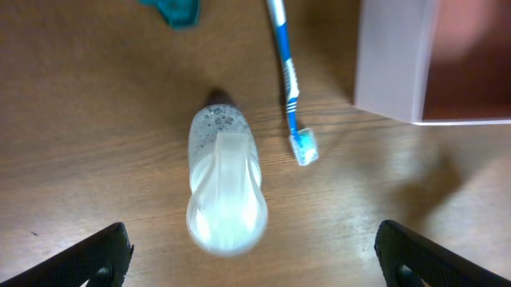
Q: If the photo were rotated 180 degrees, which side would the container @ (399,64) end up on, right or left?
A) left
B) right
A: A) left
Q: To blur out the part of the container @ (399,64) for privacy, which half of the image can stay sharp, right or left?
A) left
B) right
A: A) left
